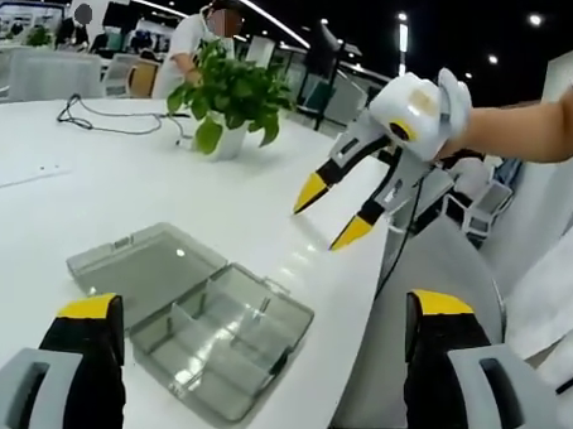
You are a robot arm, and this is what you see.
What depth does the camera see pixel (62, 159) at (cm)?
39.7 cm
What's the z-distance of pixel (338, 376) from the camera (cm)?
26.6 cm
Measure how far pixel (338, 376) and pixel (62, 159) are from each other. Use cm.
61.5 cm
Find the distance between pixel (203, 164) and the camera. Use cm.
64.3 cm
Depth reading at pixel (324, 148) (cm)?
139.3 cm
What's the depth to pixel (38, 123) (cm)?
46.6 cm
